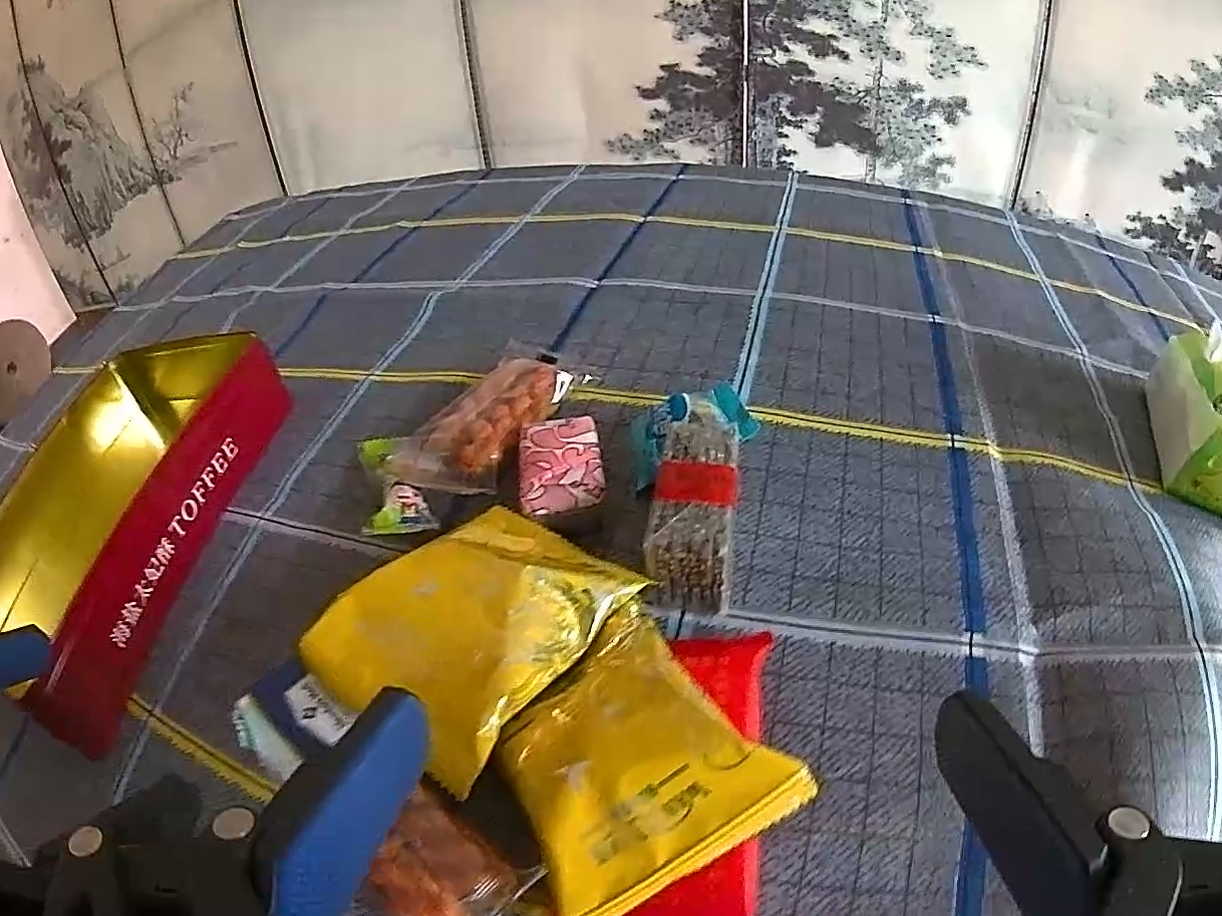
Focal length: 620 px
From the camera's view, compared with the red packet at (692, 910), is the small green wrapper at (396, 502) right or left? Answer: left
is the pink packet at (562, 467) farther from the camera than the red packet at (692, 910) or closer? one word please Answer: farther
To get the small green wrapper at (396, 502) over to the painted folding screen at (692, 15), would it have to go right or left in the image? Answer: right
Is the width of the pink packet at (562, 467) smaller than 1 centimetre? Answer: no
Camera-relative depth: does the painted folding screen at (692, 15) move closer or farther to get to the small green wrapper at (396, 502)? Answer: closer
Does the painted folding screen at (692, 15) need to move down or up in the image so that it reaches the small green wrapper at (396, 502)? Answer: down
